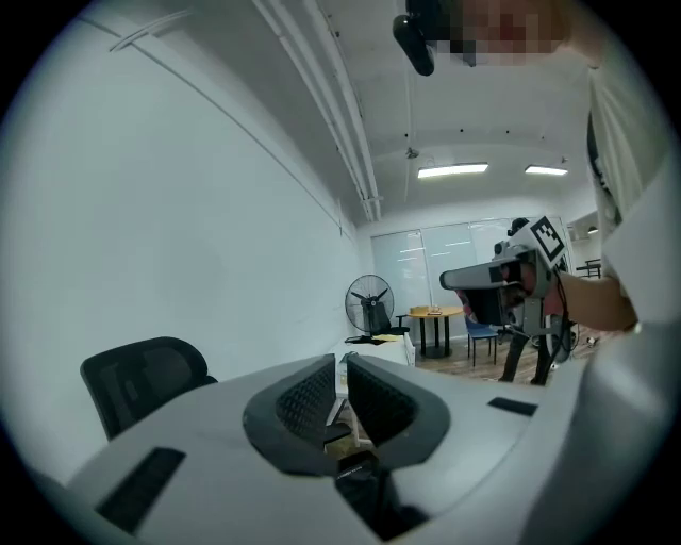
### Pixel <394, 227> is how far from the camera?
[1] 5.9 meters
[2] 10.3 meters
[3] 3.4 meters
3

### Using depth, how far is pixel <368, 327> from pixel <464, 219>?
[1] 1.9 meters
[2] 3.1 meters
2

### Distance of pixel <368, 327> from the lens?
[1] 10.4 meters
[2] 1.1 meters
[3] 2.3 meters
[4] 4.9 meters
3

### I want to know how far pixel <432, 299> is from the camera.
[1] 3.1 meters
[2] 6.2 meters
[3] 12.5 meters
1

